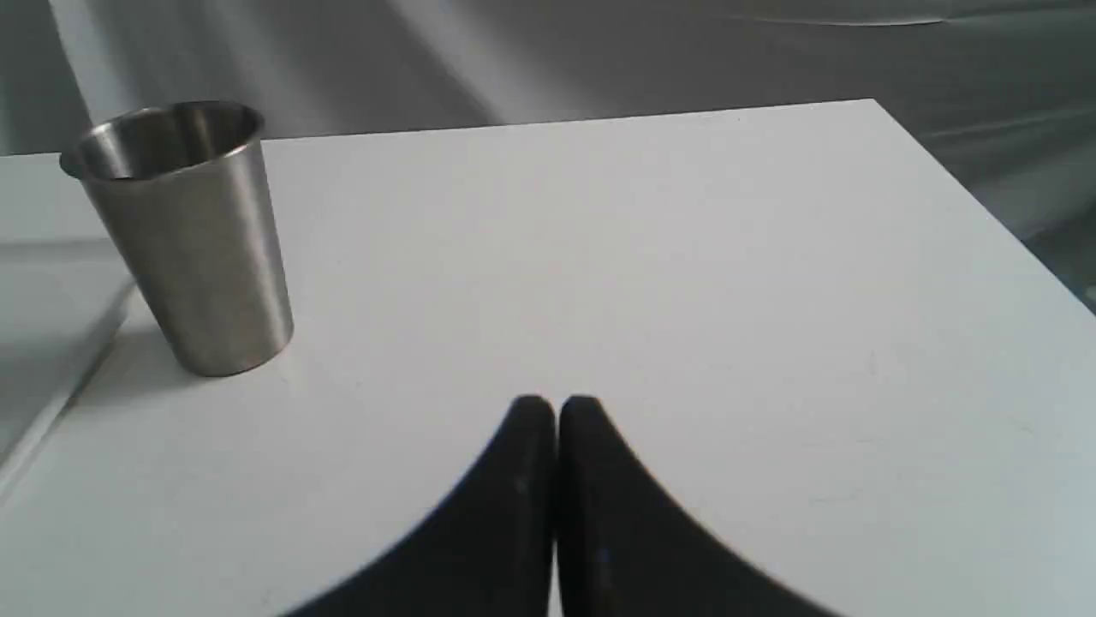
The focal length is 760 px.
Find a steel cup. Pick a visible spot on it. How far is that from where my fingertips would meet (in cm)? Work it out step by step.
Where the fingertips would meet: pixel (564, 457), depth ≈ 12.1 cm
Steel cup: pixel (193, 248), depth ≈ 36.3 cm
Ahead = object depth - fingertip depth = 36.3 - 12.1 = 24.2 cm
Right of the fingertips ≈ -17.0 cm
Down from the fingertips ≈ -4.6 cm
Straight-line distance = √(ahead² + right² + down²) = √(24.2² + (-17.0)² + (-4.6)²) = 29.9 cm
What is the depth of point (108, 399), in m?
0.389
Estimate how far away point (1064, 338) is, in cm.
43.2
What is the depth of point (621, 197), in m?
0.582
